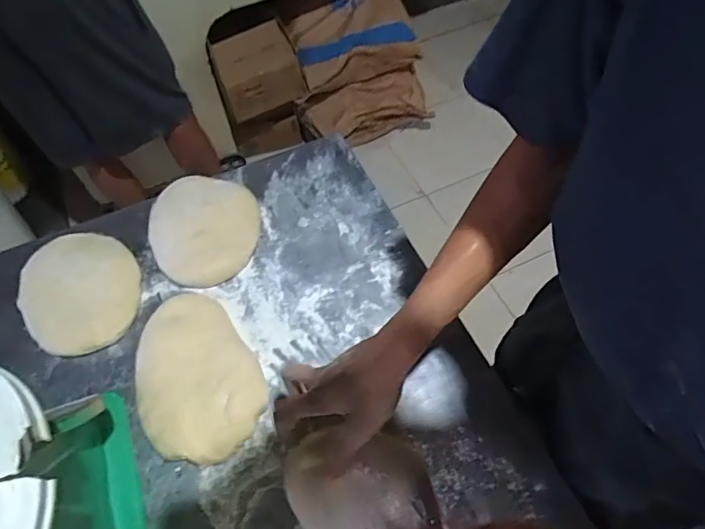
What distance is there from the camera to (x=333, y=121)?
179.5 cm

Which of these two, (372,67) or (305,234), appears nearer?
(305,234)

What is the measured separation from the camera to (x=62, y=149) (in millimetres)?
1177

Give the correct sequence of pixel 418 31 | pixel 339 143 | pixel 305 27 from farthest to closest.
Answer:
pixel 418 31
pixel 305 27
pixel 339 143

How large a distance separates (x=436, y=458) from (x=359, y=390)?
0.204 metres

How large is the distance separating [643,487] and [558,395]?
10.8cm

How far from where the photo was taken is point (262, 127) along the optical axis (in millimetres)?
1818

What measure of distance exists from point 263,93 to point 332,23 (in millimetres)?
356

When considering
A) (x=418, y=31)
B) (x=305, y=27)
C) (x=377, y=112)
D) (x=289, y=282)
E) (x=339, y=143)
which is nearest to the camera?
(x=289, y=282)

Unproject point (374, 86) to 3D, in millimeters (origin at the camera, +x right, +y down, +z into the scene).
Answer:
(77, -626, 1778)

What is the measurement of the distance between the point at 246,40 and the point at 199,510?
1.296 metres

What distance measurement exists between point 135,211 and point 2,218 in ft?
3.506

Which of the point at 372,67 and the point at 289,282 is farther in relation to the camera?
the point at 372,67

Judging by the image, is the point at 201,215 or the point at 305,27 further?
the point at 305,27

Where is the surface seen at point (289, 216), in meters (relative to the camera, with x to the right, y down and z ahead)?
(-0.093, -0.070, 0.746)

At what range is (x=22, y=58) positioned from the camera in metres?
0.963

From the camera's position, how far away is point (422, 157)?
1.965 m

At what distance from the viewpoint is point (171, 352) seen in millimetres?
605

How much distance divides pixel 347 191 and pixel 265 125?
45.12 inches

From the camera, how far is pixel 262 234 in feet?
2.391

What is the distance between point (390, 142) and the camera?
6.271 ft

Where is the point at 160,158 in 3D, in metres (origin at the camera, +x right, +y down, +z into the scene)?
(-0.562, -0.310, 1.479)

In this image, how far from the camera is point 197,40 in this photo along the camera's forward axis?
1384 millimetres
